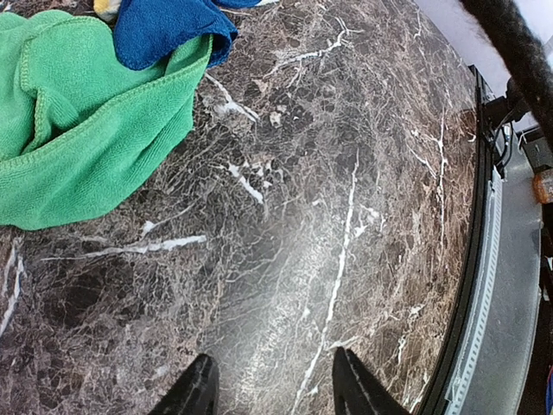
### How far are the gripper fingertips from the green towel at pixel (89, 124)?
15.1 centimeters

